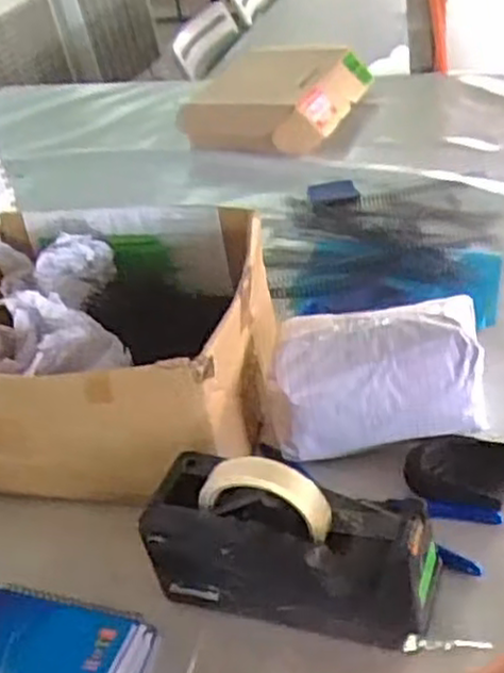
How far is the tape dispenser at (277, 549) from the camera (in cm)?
56.4
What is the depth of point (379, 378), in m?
0.651
